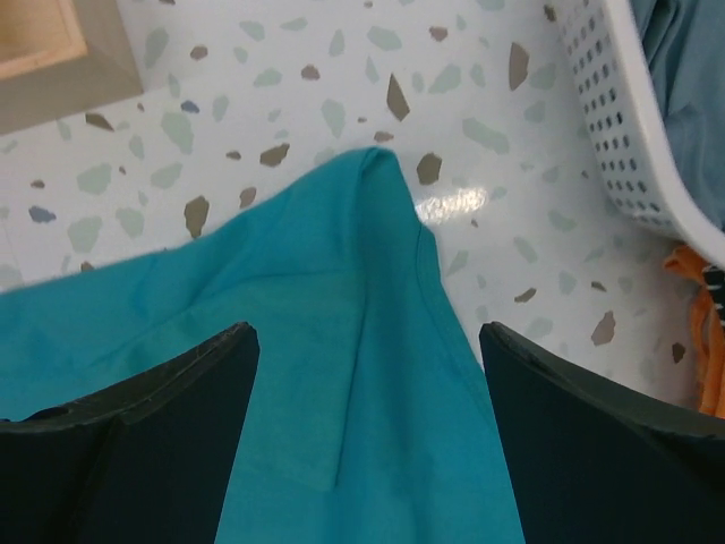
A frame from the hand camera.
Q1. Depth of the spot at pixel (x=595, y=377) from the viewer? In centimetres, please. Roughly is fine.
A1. 10 cm

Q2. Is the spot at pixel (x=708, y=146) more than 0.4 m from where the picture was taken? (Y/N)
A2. N

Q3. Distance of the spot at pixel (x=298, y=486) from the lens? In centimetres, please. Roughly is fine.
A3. 27 cm

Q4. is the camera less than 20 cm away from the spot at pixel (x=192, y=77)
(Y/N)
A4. N

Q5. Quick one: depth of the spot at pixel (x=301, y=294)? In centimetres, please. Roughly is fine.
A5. 26 cm

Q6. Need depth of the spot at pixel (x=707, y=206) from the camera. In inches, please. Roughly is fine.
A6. 7 in

